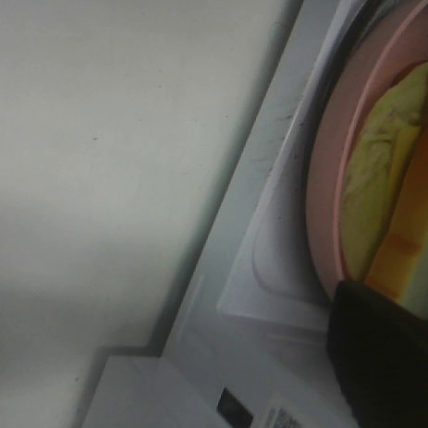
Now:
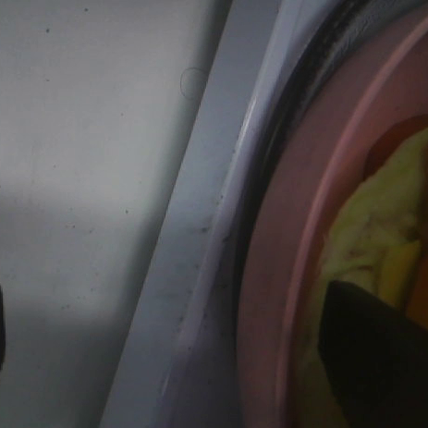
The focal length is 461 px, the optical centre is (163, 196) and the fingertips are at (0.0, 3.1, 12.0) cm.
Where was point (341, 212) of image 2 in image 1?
[376, 104]
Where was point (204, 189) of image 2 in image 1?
[290, 93]
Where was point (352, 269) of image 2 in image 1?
[379, 141]
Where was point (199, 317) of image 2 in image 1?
[281, 170]
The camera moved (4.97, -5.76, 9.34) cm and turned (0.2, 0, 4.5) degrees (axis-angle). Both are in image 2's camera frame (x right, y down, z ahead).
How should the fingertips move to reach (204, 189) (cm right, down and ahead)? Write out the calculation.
In image 1: (290, 93)
Lens distortion: small
Corrected for the turn = (290, 93) rotated by (-0.2, 0, -4.5) degrees = (281, 85)
Parallax in y = 85 - 189 = -104 px
Pixels from centre = 85 - 196 = -111 px
Depth = (focal length × move down - pixels from centre × move ahead) / parallax = (461 × (-5.76) - (-111) × 9.34) / (-104) = (-2655.36 - (-1036.74)) / (-104) = -1618.62 / (-104) = 15.6 cm
Right of the camera = (x - centre x) × depth / focal length = (204 - 163) × 15.6 / 461 = 1.4 cm
Down from the camera = (y - centre y) × depth / focal length = (189 - 196) × 15.6 / 461 = -0.2 cm
Offset = (right, down, depth) - fingertips = (1.4, -0.2, 15.6) - (0.0, 3.1, 12.0) = (1.4, -3.3, 3.6) cm
Would closing now pinch that exact spot? no
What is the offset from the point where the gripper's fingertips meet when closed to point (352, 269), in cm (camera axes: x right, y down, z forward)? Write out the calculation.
In image 1: (379, 141)
Lens distortion: small
Corrected for the turn = (379, 141) rotated by (-0.2, 0, -4.5) degrees = (374, 126)
Parallax in y = 126 - 269 = -143 px
Pixels from centre = 126 - 196 = -70 px
Depth = (focal length × move down - pixels from centre × move ahead) / parallax = (461 × (-5.76) - (-70) × 9.34) / (-143) = (-2655.36 - (-653.8)) / (-143) = -2001.56 / (-143) = 14.0 cm
Right of the camera = (x - centre x) × depth / focal length = (352 - 163) × 14.0 / 461 = 5.7 cm
Down from the camera = (y - centre y) × depth / focal length = (269 - 196) × 14.0 / 461 = 2.2 cm
Offset = (right, down, depth) - fingertips = (5.7, 2.2, 14.0) - (0.0, 3.1, 12.0) = (5.7, -0.9, 2.0) cm
Would closing now pinch that exact spot? no
